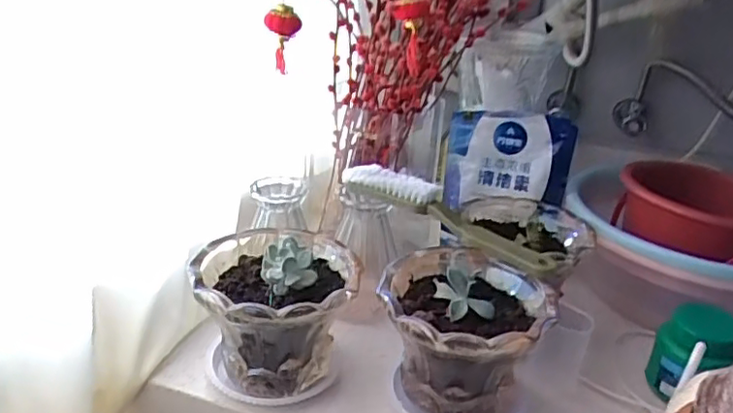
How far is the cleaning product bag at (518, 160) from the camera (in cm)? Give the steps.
Endpoints: (446, 157), (573, 157)
True size: about 15.8 cm
Size in the image = 573 - 446 = 127 px
Focal length: about 620 px
Depth = focal length * true size / size in the image = 620 * 15.8 / 127 = 77.1 cm
